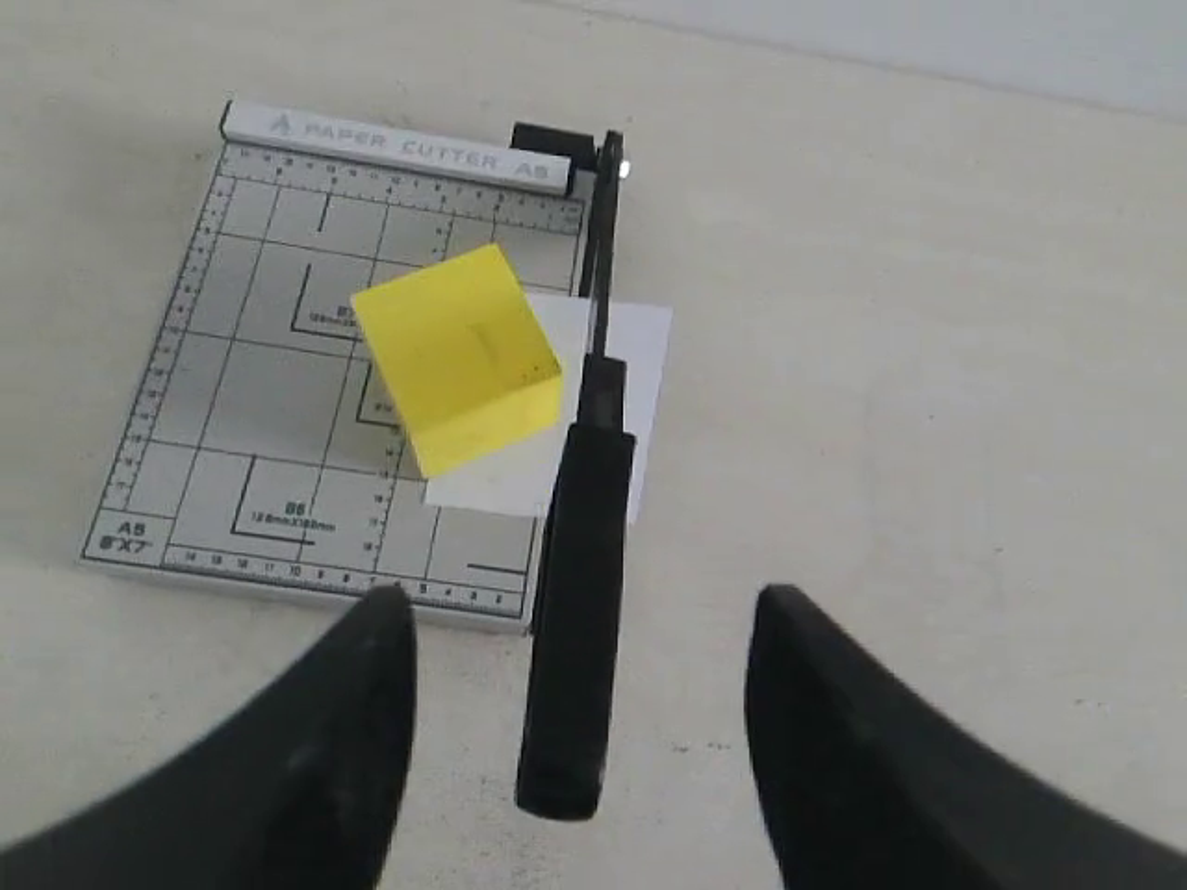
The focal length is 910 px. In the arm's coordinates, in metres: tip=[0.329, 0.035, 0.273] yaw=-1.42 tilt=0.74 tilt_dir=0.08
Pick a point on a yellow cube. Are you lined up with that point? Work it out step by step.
Yellow cube: at (468, 362)
Going straight down, the gripper lands at: (553, 697)
Error right in the image ≈ -0.030 m
Error up in the image ≈ 0.124 m
Image right, in the arm's axes = (cos(yaw), sin(yaw)) = (cos(-1.42), sin(-1.42)) = (0.150, -0.989)
Image up, in the arm's axes = (-sin(yaw), cos(yaw)) = (0.989, 0.150)
Move = error right · image right + error up · image up = -0.030 · (0.150, -0.989) + 0.124 · (0.989, 0.150) = (0.118, 0.048) m
New position = tip + move = (0.329, 0.035) + (0.118, 0.048) = (0.447, 0.083) m
Distance to move = √(0.118² + 0.048²) = 0.127 m
Lined up (within 0.02 m)? 0.127 ≥ 0.02, so no
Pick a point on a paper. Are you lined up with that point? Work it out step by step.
Paper: at (509, 481)
Going straight down, the gripper lands at: (553, 697)
Error right in the image ≈ -0.014 m
Error up in the image ≈ 0.097 m
Image right, in the arm's axes = (cos(yaw), sin(yaw)) = (cos(-1.42), sin(-1.42)) = (0.150, -0.989)
Image up, in the arm's axes = (-sin(yaw), cos(yaw)) = (0.989, 0.150)
Move = error right · image right + error up · image up = -0.014 · (0.150, -0.989) + 0.097 · (0.989, 0.150) = (0.094, 0.028) m
New position = tip + move = (0.329, 0.035) + (0.094, 0.028) = (0.423, 0.063) m
Distance to move = √(0.094² + 0.028²) = 0.098 m
Lined up (within 0.02 m)? 0.098 ≥ 0.02, so no
